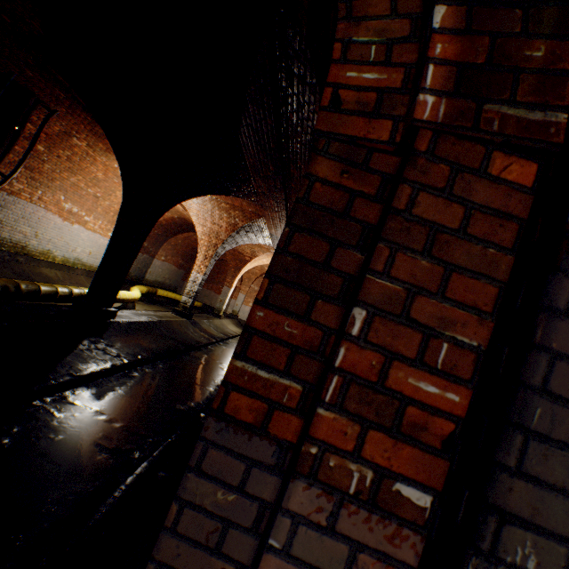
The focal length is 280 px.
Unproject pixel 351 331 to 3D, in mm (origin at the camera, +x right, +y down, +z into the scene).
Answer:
(181, 126, 767)

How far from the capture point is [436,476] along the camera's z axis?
72 centimetres

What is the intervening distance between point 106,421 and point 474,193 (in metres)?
4.36

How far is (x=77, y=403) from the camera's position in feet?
12.1

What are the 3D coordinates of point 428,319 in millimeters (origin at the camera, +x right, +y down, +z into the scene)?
(387, 94, 762)

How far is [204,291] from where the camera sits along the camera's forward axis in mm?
21844

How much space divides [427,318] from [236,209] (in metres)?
9.65

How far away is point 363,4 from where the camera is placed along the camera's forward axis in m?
1.03

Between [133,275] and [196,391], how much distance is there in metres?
12.1

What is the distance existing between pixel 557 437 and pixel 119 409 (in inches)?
181

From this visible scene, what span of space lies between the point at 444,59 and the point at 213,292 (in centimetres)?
2181

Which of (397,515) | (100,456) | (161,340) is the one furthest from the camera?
(161,340)

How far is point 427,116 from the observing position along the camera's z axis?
0.82 m

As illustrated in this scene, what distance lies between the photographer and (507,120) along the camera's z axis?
31.0 inches

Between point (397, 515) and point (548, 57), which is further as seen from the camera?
point (548, 57)

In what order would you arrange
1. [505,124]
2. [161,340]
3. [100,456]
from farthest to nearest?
[161,340]
[100,456]
[505,124]

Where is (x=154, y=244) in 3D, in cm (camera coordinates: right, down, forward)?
(-739, -224, 1614)

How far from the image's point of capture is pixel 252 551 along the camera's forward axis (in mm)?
854

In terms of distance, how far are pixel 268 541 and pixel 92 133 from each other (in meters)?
10.2

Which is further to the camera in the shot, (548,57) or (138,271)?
(138,271)

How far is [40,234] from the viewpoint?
9609 mm

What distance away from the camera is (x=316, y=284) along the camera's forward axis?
943mm
